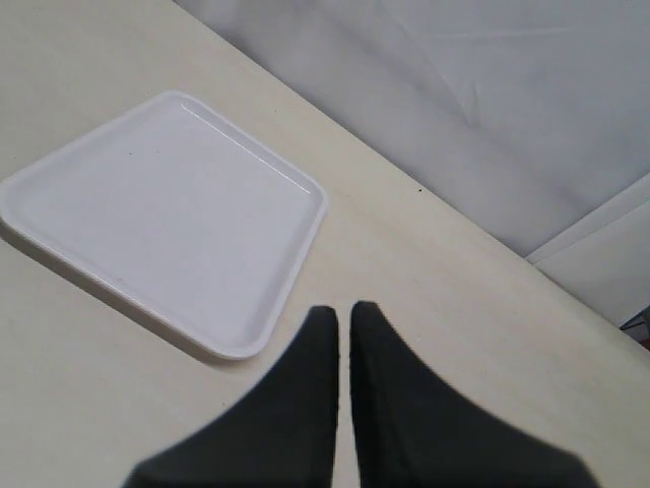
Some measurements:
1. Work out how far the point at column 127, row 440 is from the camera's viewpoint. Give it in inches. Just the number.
10.5
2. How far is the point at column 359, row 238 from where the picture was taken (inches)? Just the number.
21.5
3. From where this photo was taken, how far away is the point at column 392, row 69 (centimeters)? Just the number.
66.6
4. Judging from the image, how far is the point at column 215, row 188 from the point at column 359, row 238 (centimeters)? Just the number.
17.0
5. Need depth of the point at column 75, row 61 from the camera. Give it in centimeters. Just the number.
46.8
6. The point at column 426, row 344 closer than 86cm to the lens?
yes
